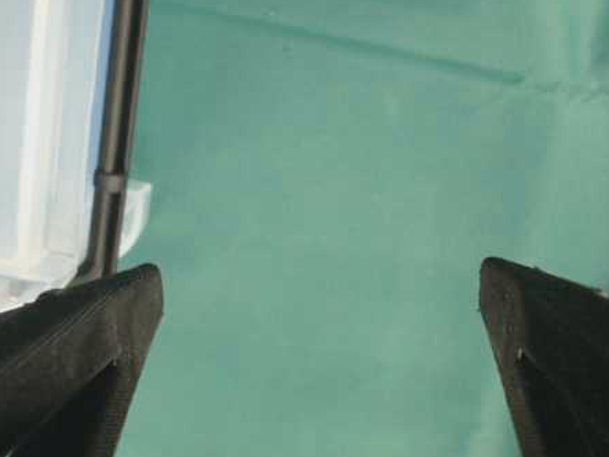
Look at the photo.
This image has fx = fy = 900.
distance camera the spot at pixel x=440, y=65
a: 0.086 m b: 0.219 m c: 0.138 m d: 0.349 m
d: 0.349 m
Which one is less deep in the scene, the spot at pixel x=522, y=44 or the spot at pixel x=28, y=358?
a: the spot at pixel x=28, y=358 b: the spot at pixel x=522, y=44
a: the spot at pixel x=28, y=358
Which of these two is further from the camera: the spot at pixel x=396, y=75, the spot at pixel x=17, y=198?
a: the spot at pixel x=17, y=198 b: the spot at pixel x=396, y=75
b: the spot at pixel x=396, y=75
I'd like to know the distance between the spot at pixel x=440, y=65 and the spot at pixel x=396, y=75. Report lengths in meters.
0.017 m.
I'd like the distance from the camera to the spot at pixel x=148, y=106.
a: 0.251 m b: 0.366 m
b: 0.366 m
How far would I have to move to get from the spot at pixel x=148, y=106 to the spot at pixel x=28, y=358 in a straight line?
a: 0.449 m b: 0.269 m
b: 0.269 m
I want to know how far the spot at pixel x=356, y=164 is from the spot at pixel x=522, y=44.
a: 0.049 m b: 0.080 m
b: 0.080 m
